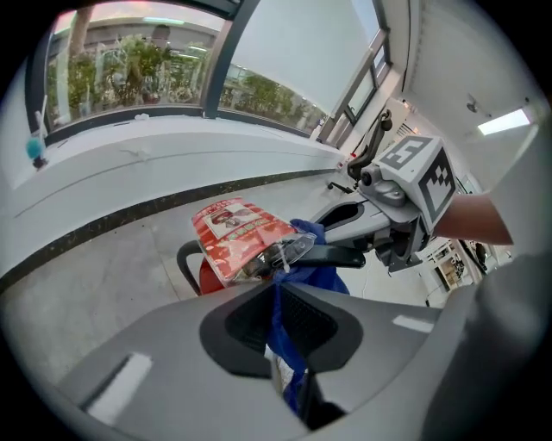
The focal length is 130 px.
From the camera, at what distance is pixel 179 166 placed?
47.9cm

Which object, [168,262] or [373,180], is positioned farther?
[168,262]

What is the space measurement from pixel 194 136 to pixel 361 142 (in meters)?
2.810

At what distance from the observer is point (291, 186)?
1230mm

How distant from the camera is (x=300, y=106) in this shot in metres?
1.070

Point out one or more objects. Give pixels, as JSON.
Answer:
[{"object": "clear sleeve", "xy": [241, 230]}, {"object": "cloth", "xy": [289, 344]}]

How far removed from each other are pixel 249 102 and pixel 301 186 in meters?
0.893

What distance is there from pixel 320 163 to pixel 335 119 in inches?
29.20

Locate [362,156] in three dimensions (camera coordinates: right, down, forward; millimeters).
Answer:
(958, -672, 1181)

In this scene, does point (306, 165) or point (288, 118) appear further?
point (306, 165)

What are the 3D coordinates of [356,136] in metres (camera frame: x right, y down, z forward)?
(1.599, -1.593, 2.046)

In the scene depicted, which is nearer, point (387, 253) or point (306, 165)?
point (387, 253)

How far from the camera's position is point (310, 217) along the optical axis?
3.313 feet

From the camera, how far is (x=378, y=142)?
101.0 cm

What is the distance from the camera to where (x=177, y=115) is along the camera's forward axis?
0.488 metres

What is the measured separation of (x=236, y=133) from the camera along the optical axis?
0.570 metres

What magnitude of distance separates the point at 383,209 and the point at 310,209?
100.8 centimetres

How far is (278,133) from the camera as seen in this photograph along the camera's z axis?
3.080ft
